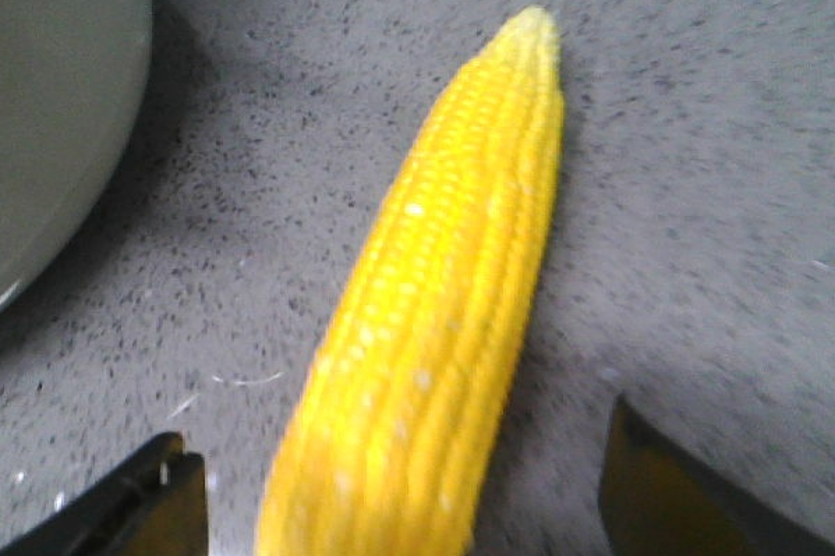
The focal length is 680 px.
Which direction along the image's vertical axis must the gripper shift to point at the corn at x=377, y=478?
down
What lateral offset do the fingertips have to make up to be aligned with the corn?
0.5 cm left
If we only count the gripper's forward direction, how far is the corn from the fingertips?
around 3.0 cm
